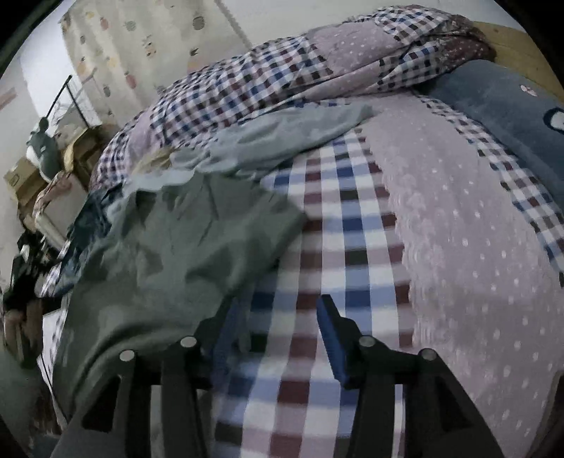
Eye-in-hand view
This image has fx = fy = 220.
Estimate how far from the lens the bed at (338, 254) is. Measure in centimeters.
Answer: Around 23.0 centimeters.
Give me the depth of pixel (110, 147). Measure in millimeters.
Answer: Estimated at 727 millimeters.
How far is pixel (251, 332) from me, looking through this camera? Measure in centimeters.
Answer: Close to 20.3 centimeters.
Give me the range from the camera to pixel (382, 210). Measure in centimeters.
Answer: I'd estimate 24.5 centimeters.
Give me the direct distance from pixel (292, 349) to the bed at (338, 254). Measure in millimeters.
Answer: They're about 111 millimeters apart.
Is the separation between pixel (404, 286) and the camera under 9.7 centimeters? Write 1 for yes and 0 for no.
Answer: 0
